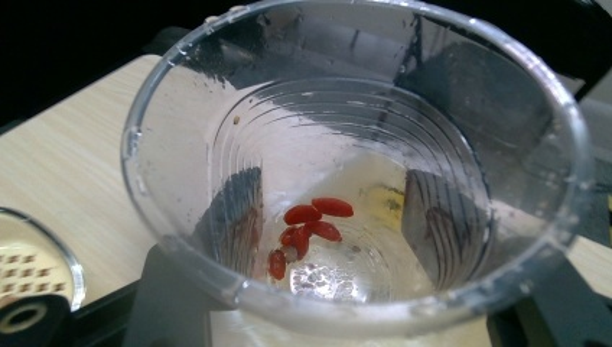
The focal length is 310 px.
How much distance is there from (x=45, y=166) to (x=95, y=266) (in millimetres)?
183

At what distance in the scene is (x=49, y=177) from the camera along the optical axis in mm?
407

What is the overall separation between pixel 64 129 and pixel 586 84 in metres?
1.005

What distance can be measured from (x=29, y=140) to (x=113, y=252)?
0.245 m

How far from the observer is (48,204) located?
1.251 feet

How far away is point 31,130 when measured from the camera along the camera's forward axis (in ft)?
1.500

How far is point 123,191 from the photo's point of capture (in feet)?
1.302

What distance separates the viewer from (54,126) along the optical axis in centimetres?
46.5

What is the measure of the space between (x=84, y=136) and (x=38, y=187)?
9.4 centimetres

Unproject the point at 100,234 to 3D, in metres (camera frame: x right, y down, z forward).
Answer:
(-0.236, 0.071, 0.359)

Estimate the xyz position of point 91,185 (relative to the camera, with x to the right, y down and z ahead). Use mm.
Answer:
(-275, 16, 401)

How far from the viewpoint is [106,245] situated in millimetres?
352

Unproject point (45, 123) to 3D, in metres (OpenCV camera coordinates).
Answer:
(-0.391, -0.074, 0.468)

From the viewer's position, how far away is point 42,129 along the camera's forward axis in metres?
0.461

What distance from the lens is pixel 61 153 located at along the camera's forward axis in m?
0.432

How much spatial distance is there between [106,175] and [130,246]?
4.72 inches

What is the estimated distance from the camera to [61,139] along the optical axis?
1.473 feet
